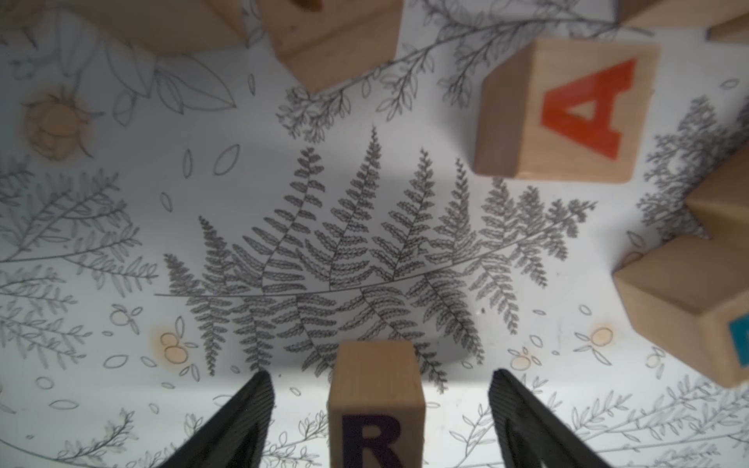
1. gripper pushed 4 centimetres where it points... still short of the flowered cloth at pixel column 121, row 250?
No
2. Is the separation between the block and the tool tip below 7 centimetres?
No
3. Measure how far the flowered cloth sits above or below the gripper's centerline in the wrist view. Measure in cm.
up 3.9
4. Which way must you shift to be aligned with the flowered cloth: left or right?
left
